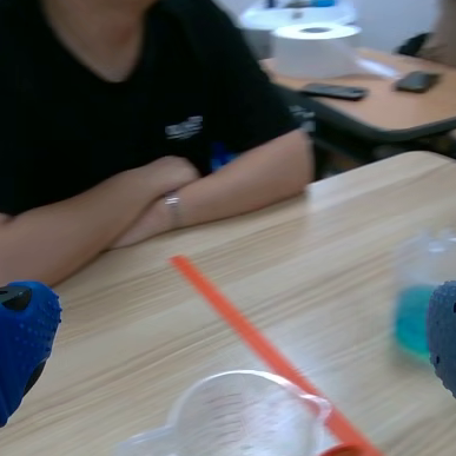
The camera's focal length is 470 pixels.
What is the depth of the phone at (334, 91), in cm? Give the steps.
Physical span ≈ 15.5 cm
Edges: (303, 88), (367, 95)
Apparent span = sqrt((367 - 303)^2 + (95 - 88)^2) = 64 px
Depth = focal length * physical span / apparent span = 470 * 15.5 / 64 = 113.8 cm
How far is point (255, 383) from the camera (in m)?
0.323
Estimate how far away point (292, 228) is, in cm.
64.7
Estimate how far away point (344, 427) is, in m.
0.385
